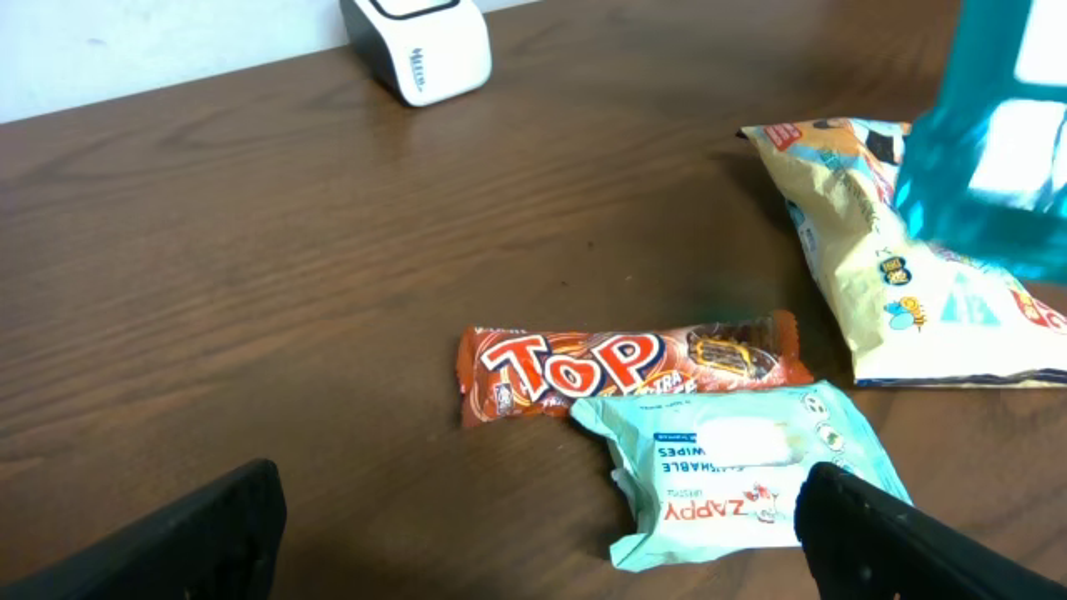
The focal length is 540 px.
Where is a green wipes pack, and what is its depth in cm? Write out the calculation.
Pixel: (717, 452)
Edge pixels: (618, 483), (880, 445)
Size in the image = √((880 - 618)² + (483 - 445)²) = 265 px
Physical size ≈ 10.9 cm
Depth = focal length · physical size / size in the image = 540 · 10.9 / 265 = 22.2 cm
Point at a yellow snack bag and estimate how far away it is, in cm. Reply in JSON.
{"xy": [942, 322], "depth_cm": 24.4}
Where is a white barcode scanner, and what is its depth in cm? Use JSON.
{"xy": [420, 39], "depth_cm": 41.2}
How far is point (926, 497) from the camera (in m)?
0.23
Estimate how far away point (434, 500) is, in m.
0.23
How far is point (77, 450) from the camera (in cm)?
24.0
